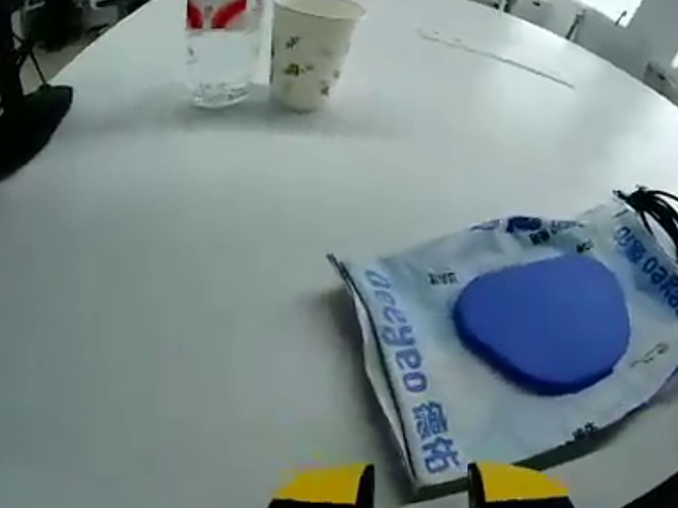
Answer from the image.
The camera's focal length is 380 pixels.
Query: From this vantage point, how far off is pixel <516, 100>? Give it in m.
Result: 0.38 metres
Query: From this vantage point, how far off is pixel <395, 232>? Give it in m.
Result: 0.20 metres
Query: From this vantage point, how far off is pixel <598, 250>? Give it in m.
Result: 0.19 metres
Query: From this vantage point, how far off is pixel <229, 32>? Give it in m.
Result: 0.21 metres
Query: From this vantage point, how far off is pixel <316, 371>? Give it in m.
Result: 0.15 metres
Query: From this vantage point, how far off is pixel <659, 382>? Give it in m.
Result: 0.14 metres
